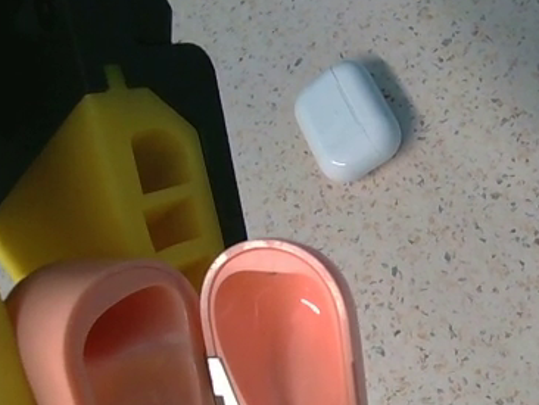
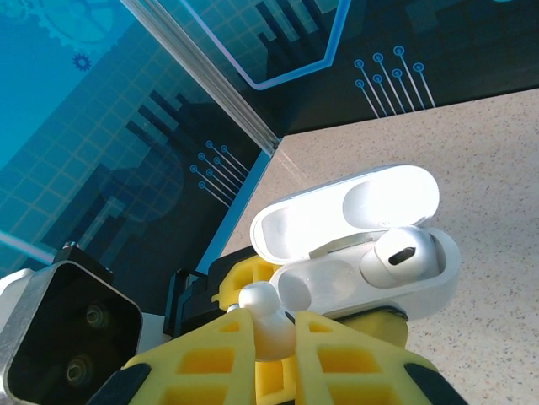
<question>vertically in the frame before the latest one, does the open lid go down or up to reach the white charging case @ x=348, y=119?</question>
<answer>up</answer>
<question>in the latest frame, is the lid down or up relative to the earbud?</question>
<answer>up</answer>
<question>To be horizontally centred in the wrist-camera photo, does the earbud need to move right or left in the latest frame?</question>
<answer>left</answer>
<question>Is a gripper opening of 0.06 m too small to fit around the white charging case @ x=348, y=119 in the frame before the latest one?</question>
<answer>No</answer>
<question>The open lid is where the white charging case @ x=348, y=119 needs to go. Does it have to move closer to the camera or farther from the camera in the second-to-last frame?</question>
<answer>closer</answer>
